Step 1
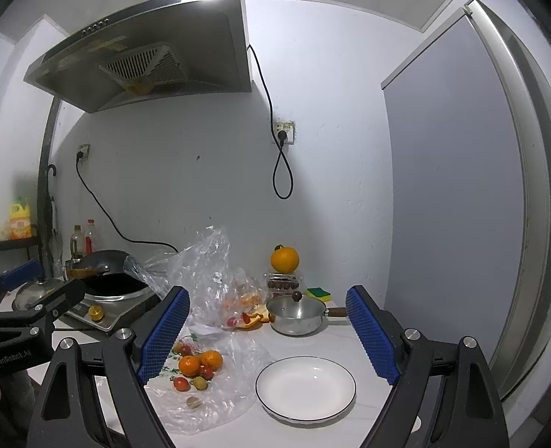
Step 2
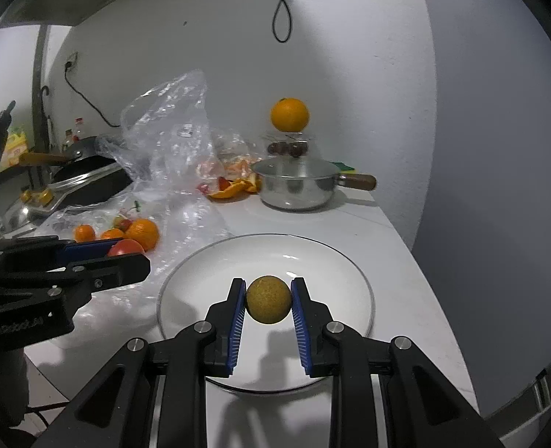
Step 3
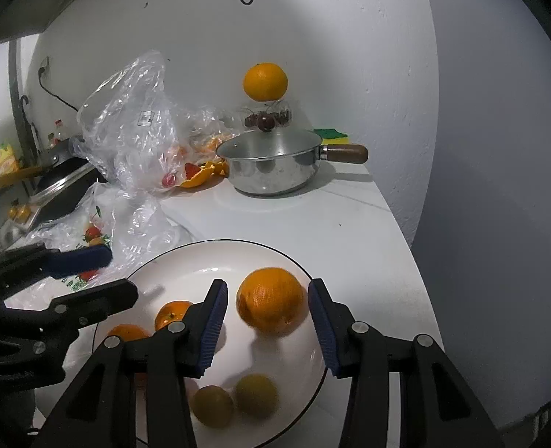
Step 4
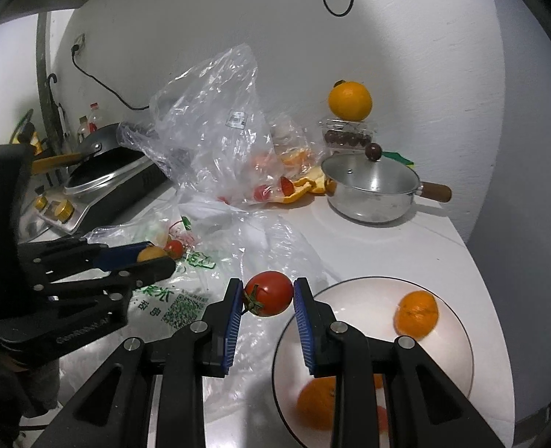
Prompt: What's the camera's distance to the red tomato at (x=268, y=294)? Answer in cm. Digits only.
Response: 10.9

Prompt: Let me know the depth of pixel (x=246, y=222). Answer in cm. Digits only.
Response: 22.8

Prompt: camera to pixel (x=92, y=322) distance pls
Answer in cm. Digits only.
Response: 6.8

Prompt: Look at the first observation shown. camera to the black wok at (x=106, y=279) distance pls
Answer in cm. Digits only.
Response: 54.3

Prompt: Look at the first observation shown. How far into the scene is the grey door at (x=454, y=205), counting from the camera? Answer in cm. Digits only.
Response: 38.9

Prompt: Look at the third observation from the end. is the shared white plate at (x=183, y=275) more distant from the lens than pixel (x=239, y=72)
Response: no

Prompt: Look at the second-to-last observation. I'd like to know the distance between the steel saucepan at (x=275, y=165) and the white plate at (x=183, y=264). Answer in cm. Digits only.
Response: 16.7

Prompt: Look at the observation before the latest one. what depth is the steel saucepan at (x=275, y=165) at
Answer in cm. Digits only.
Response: 28.3

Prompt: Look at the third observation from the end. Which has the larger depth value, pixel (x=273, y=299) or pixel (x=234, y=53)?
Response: pixel (x=234, y=53)

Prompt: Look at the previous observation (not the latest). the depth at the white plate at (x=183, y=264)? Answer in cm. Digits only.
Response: 19.3

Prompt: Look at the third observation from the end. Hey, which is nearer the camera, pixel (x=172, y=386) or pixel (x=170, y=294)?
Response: pixel (x=172, y=386)

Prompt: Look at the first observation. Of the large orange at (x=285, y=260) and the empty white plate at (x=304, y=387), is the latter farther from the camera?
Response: no

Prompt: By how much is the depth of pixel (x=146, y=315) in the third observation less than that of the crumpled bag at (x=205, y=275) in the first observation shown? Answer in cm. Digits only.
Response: 41.8

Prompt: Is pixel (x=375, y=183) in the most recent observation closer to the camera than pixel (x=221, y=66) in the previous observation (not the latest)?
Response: yes

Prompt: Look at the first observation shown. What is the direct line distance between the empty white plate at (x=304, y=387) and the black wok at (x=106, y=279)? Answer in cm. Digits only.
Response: 63.1

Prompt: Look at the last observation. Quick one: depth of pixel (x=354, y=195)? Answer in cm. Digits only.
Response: 30.3

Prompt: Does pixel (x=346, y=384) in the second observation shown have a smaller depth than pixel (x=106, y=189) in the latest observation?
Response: yes

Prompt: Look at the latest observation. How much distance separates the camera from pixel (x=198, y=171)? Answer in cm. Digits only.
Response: 34.9

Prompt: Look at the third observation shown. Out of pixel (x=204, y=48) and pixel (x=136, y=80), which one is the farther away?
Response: pixel (x=204, y=48)

